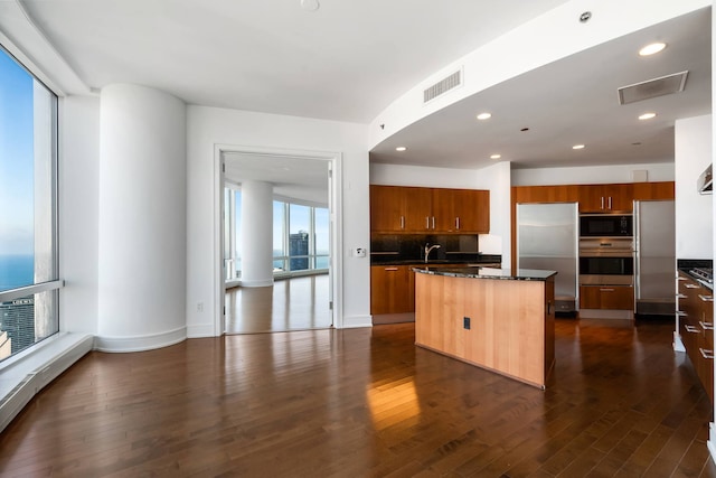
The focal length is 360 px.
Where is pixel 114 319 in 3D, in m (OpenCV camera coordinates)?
(-2.67, 0.88, 3.92)

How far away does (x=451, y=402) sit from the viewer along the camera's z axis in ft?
8.64

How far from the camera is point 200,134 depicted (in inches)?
177

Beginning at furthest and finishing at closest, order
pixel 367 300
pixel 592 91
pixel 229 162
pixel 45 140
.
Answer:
pixel 229 162 > pixel 367 300 > pixel 45 140 > pixel 592 91

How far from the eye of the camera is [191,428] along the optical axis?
2.29 m

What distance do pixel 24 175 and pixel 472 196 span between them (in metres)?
5.91

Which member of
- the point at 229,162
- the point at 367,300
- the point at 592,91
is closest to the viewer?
the point at 592,91

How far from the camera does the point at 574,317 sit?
18.7ft

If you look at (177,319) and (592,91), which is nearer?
(592,91)

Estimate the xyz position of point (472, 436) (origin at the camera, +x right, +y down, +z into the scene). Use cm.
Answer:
(70, 120, 218)

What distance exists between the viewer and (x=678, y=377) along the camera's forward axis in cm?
311

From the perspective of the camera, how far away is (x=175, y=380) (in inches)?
122

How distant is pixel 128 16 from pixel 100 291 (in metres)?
2.81

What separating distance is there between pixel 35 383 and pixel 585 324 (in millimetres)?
6318

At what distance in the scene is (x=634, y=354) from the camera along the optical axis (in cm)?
377

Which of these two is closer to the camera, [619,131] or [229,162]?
[619,131]

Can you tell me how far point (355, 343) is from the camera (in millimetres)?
4227

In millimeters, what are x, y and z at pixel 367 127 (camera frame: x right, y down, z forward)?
(137, -1617, 5160)

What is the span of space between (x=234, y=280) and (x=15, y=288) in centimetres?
635

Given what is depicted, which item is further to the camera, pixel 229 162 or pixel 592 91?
pixel 229 162

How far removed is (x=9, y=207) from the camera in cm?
304

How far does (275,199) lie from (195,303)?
24.7 feet

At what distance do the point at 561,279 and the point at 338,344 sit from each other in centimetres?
392
